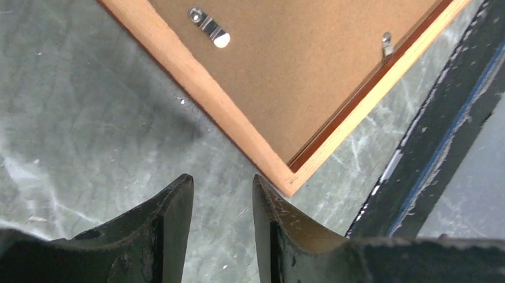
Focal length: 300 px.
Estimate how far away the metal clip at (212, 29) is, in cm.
14.1
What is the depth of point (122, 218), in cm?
8.9
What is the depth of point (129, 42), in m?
0.14
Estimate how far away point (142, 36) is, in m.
0.13
